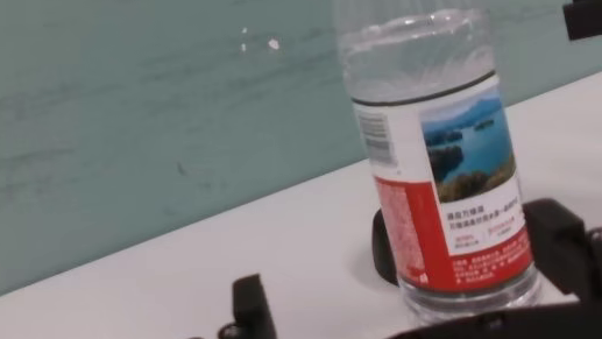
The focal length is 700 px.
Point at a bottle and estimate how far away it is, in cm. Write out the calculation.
Location: (436, 90)
Edge pixels: (350, 96), (494, 64)
Span in the image = sqrt((494 - 350)**2 + (96 - 64)**2) = 148 px
True span ~ 6.0 cm
Depth = focal length * true span / span in the image = 700 * 6.0 / 148 = 28.4 cm
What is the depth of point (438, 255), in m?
0.303
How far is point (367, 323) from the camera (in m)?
0.373
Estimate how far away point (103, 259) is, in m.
0.563
